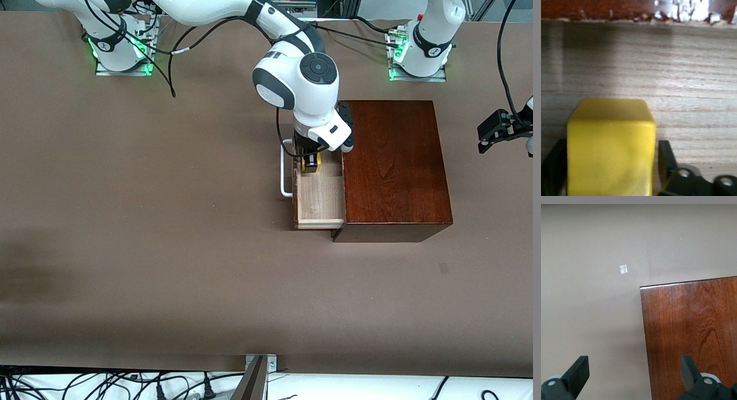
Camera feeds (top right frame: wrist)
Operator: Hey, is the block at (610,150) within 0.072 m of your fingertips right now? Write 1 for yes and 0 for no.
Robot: 1
